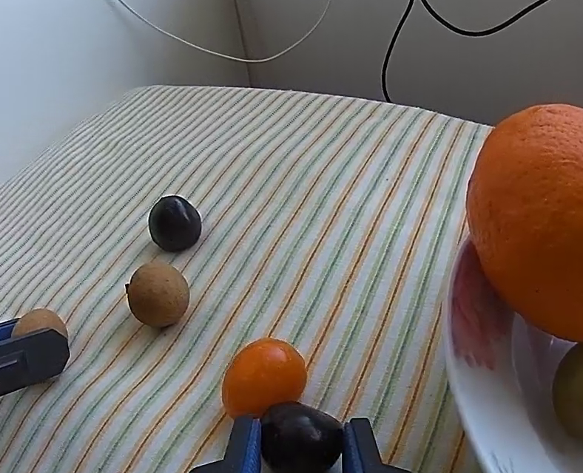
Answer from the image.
**Question:** Does the photo show a dark plum? Return a boolean.
**Answer:** True

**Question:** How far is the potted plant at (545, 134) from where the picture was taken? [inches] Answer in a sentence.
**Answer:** I can't find the potted plant in this picture.

**Question:** is pixel (372, 279) behind pixel (302, 24) depth-wise
Return a boolean.
**Answer:** False

